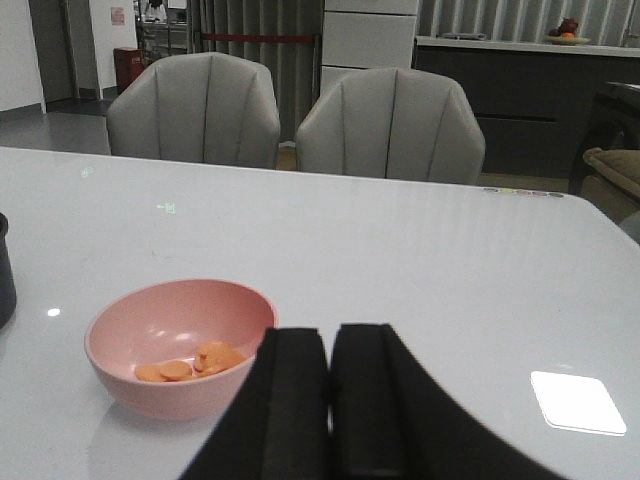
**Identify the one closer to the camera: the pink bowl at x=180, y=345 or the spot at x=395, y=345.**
The spot at x=395, y=345 is closer to the camera.

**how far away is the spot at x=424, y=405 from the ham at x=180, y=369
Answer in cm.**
I'd say 33.6 cm.

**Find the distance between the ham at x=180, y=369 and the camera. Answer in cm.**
It's roughly 38.4 cm from the lens.

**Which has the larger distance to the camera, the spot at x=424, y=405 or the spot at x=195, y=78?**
The spot at x=195, y=78, it's more distant.

